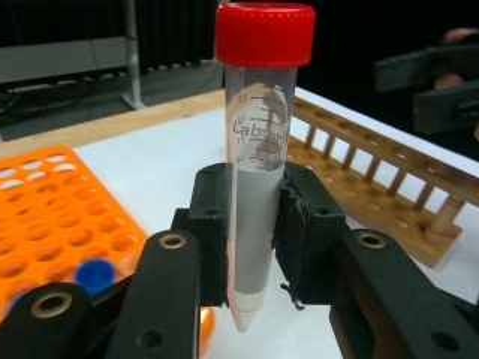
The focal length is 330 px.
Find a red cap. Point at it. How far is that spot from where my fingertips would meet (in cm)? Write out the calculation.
Where the fingertips would meet: pixel (249, 201), depth ≈ 11.4 cm
Red cap: pixel (264, 32), depth ≈ 6.6 cm
Forward = object depth - fingertip depth = 6.6 - 11.4 = -4.8 cm
Right of the fingertips ≈ -0.1 cm
Down from the fingertips ≈ -3.7 cm
Total distance = sqrt(forward^2 + right^2 + down^2) = sqrt((-4.8)^2 + (-0.1)^2 + (-3.7)^2) = 6.1 cm
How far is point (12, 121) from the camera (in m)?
1.64
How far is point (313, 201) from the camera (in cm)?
7.8
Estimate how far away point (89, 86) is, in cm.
208.0
